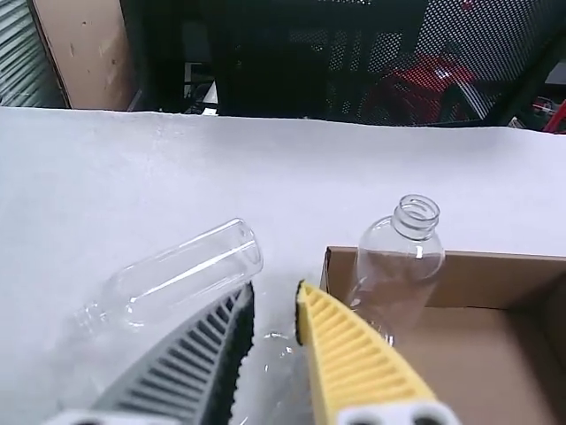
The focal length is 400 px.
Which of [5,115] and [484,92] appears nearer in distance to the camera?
[5,115]

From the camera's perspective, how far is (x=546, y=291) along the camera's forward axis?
0.855ft

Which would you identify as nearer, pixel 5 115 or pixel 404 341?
pixel 404 341

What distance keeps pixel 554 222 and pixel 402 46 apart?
286 mm

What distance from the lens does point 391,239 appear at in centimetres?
18.3

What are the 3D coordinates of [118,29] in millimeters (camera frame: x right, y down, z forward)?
(-458, -505, 1108)

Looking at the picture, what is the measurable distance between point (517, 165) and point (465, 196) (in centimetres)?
9.1

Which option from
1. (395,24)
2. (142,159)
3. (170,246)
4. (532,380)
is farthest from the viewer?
(395,24)

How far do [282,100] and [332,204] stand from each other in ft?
0.924

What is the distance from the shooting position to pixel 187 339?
102mm

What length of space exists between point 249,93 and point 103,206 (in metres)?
0.315

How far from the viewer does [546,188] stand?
38.6 cm

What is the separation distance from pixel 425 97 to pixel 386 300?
0.446m

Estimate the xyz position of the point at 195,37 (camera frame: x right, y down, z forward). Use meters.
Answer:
(-0.338, -0.673, 1.542)

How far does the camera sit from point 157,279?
274 mm

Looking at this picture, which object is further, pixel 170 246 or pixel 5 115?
pixel 5 115

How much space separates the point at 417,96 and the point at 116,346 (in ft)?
1.648

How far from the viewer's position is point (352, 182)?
0.370 meters

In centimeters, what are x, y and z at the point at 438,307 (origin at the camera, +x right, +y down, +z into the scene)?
(10.5, 6.5, 27.2)

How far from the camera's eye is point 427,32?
0.494 metres

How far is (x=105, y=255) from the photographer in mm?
286

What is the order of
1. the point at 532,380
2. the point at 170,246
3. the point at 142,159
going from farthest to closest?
1. the point at 142,159
2. the point at 170,246
3. the point at 532,380

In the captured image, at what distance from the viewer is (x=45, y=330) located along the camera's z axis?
241 mm
